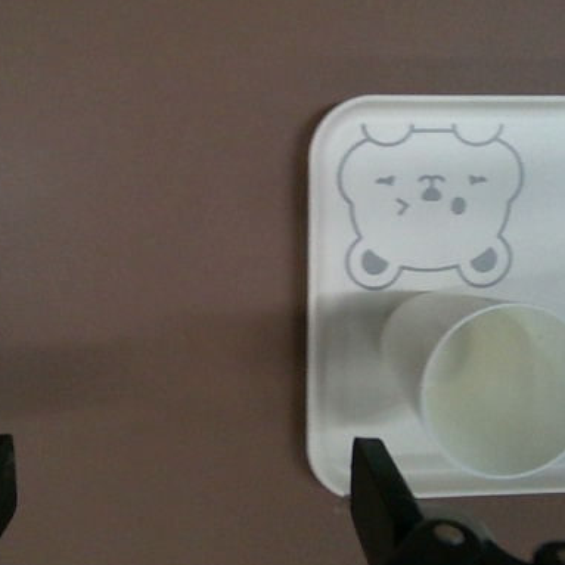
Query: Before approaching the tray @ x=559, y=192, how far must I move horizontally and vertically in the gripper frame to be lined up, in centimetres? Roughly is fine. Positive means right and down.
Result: [20, -8]
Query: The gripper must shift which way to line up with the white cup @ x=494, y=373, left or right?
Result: right
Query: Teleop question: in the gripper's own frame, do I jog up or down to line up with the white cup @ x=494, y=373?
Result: down
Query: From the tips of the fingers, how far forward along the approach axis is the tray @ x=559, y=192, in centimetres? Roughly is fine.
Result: 16
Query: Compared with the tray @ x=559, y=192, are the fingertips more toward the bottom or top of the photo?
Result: bottom
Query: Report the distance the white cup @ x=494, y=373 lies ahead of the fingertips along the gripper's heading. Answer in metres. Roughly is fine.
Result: 0.16
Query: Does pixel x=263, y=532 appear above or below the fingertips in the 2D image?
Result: below
